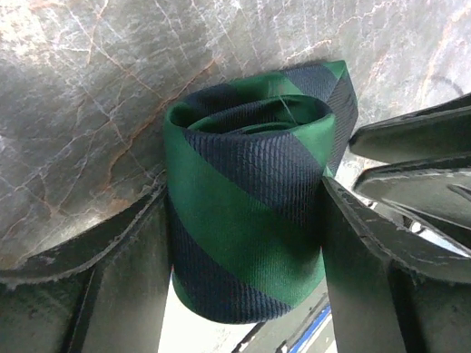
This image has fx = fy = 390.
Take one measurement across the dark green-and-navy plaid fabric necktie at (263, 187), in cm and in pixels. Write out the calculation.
Physical span ≈ 9.3 cm
Endpoints: (256, 77), (273, 316)
Span in the image = √((273 - 256)² + (316 - 77)²) = 240 px
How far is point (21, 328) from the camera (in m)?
0.05
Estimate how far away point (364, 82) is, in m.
0.26
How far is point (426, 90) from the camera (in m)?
0.35
